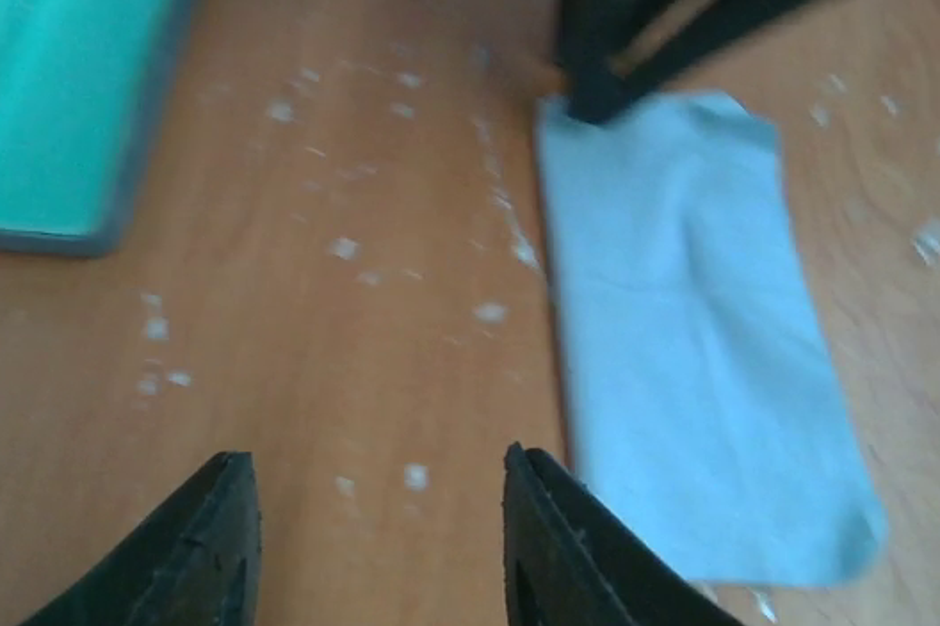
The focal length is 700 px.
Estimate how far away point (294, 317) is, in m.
0.20
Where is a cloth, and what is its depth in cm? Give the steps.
Position in the image: (714, 434)
Endpoints: (567, 378), (811, 309)
Apparent span = √((811 − 567)² + (378 − 309)²) = 254 px
Physical span ≈ 6.9 cm
Depth = focal length × physical span ÷ apparent span = 700 × 6.9 ÷ 254 = 19.0 cm
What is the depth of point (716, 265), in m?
0.19
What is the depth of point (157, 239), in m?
0.21
